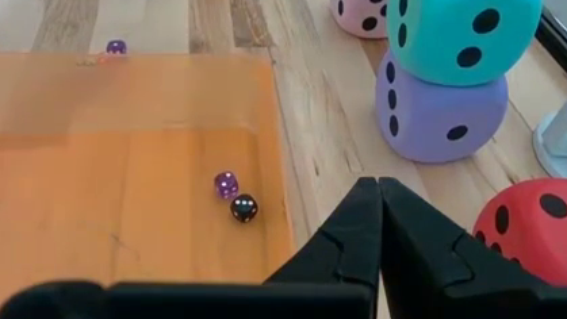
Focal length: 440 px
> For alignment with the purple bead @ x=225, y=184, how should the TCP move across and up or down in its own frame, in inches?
3.5 in to the left, then 3.8 in down
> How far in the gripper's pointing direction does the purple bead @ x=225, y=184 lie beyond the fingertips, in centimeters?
17.8 cm
